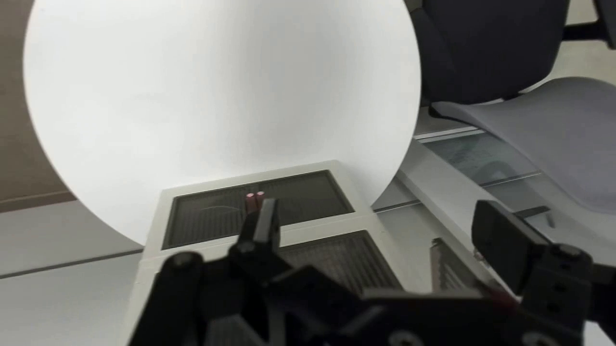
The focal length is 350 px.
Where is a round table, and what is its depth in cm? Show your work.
Pixel: (221, 87)
Edges: (33, 122), (415, 122)
Size in pixels = 415 − 33 = 382 px
Physical size ≈ 86.4 cm
Depth = focal length × physical size ÷ size in pixels = 350 × 86.4 ÷ 382 = 79.2 cm
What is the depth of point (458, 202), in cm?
110.0
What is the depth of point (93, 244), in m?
1.203
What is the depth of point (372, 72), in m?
0.830
